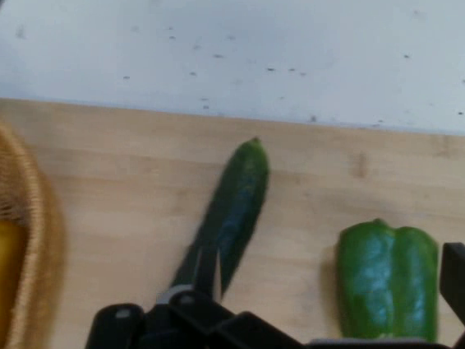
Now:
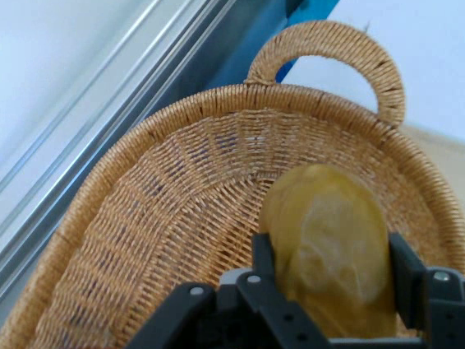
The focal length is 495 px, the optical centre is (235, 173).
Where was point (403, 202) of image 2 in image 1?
[16, 167]
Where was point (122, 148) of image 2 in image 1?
out of view
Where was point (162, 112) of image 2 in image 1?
out of view
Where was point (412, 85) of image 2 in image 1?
[64, 68]
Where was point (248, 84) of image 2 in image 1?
out of view
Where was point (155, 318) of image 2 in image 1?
on the gripper
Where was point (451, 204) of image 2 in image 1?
[16, 154]
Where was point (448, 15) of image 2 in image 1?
[90, 2]
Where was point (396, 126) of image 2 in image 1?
out of view
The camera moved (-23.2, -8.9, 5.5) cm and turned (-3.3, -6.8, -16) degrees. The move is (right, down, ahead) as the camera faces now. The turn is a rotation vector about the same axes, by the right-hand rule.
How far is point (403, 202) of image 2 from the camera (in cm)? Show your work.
In image 1: (16, 167)
Lens distortion: small
Without the rotation = (16, 167) rotated by (3.3, 6.8, 16) degrees = (95, 90)
Disparity in x = 95 - 403 = -308 px
Pixels from centre = 95 - 235 = -140 px
Depth = (focal length * move right - pixels from centre * move ahead) / disparity = (495 * (-23.2) - (-140) * 5.5) / (-308) = (-11484 - (-770)) / (-308) = -10714 / (-308) = 34.8 cm
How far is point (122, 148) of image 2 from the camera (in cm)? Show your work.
In image 1: out of view, so can't triangulate
Estimated depth ~ 35.3 cm
